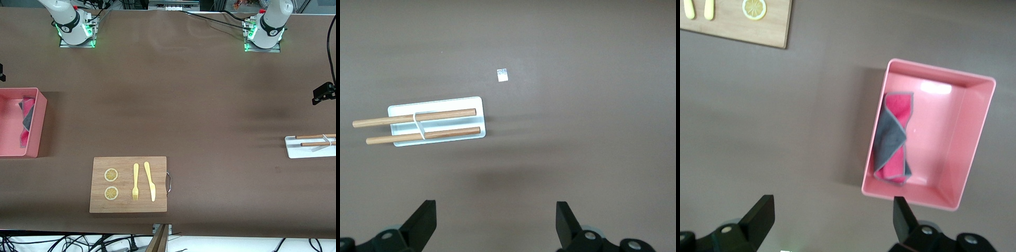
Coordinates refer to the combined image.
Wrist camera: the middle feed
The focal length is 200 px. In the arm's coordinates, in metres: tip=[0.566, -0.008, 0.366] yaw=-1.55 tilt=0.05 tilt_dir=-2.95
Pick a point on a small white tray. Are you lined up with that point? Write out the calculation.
Small white tray: pixel (455, 122)
Spot straight below the gripper: (504, 132)
Error right in the picture ≈ -0.126 m
Error up in the picture ≈ 0.029 m
Picture right, in the arm's axes = (cos(yaw), sin(yaw)) = (cos(-1.55), sin(-1.55)) = (0.021, -1.000)
Picture up, in the arm's axes = (-sin(yaw), cos(yaw)) = (1.000, 0.021)
Move = error right × picture right + error up × picture up = -0.126 × (0.021, -1.000) + 0.029 × (1.000, 0.021) = (0.026, 0.127) m
Goal = tip + move = (0.566, -0.008) + (0.026, 0.127) = (0.592, 0.119) m
Distance to move = √(0.026² + 0.127²) = 0.130 m
Lined up (within 0.02 m)? 0.130 ≥ 0.02, so no
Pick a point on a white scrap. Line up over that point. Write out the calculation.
White scrap: pixel (501, 76)
Spot straight below the gripper: (504, 132)
Error right in the picture ≈ -0.004 m
Error up in the picture ≈ 0.144 m
Picture right, in the arm's axes = (cos(yaw), sin(yaw)) = (cos(-1.55), sin(-1.55)) = (0.021, -1.000)
Picture up, in the arm's axes = (-sin(yaw), cos(yaw)) = (1.000, 0.021)
Move = error right × picture right + error up × picture up = -0.004 × (0.021, -1.000) + 0.144 × (1.000, 0.021) = (0.144, 0.007) m
Goal = tip + move = (0.566, -0.008) + (0.144, 0.007) = (0.710, -0.001) m
Distance to move = √(0.144² + 0.007²) = 0.144 m
Already lined up (within 0.02 m)? 0.144 ≥ 0.02, so no
